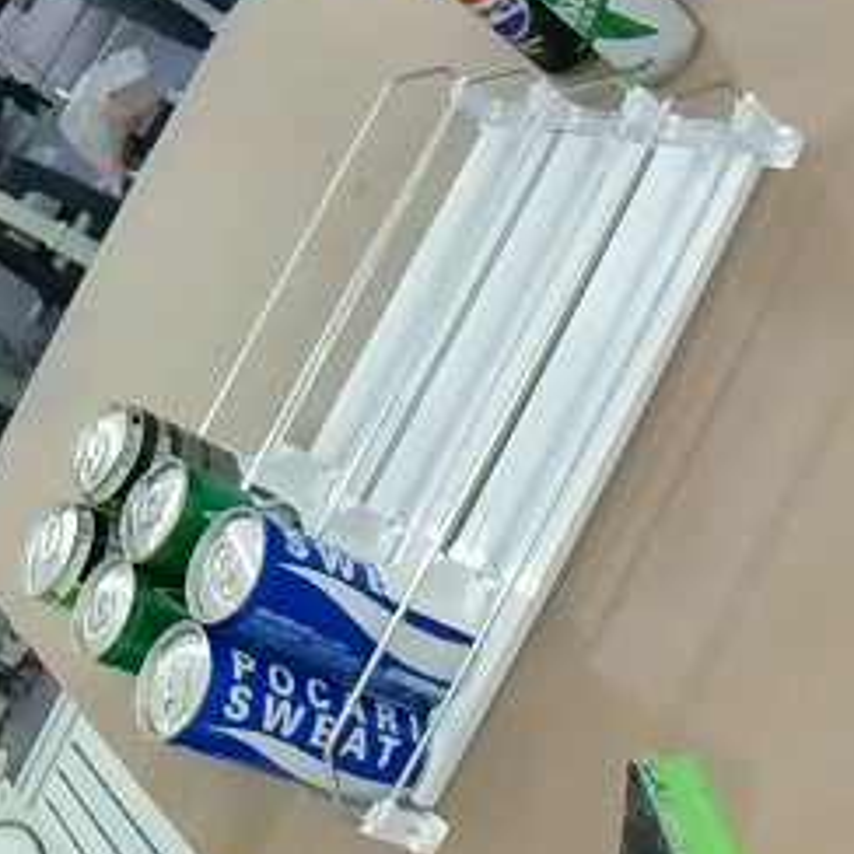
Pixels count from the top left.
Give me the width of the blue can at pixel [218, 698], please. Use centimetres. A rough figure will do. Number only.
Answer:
5
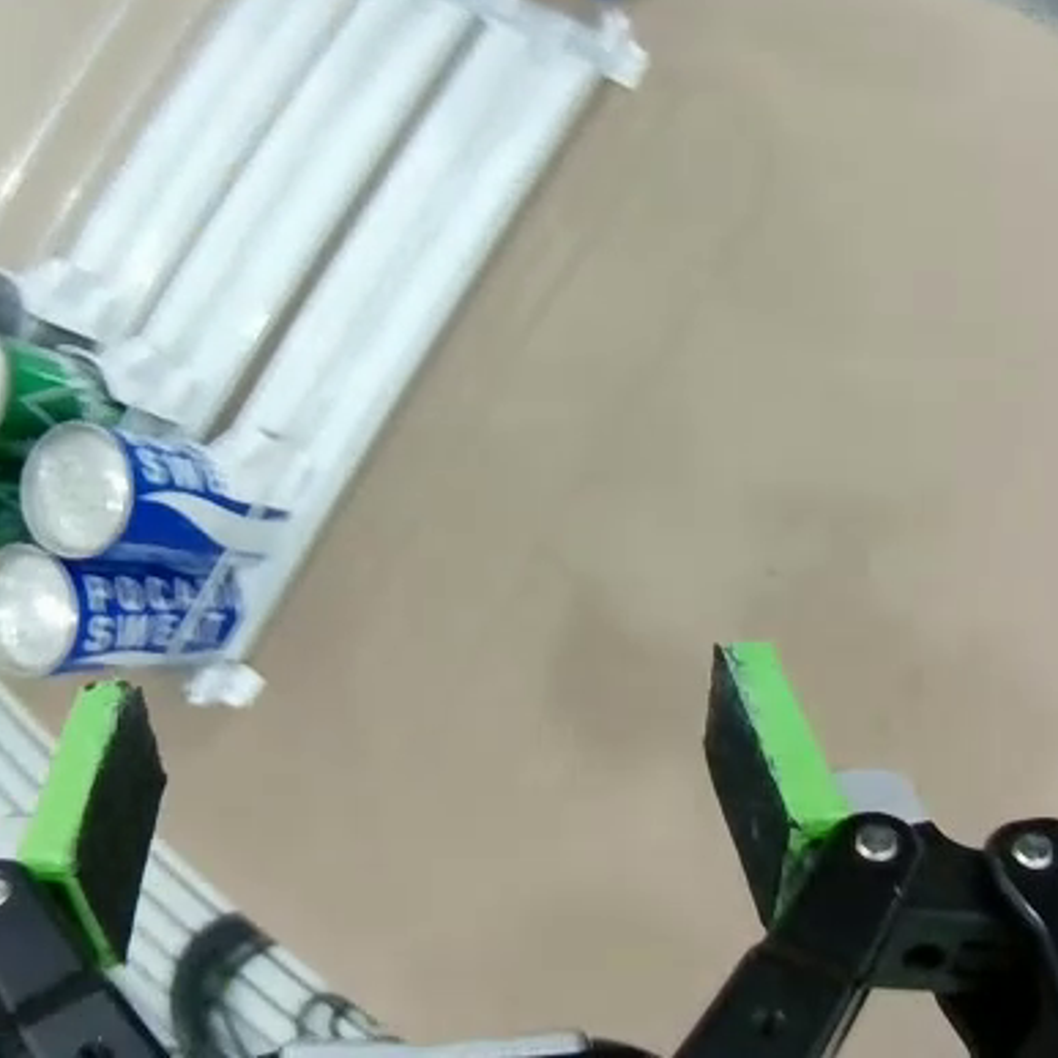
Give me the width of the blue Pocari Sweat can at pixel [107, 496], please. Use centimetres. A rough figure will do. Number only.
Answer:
5
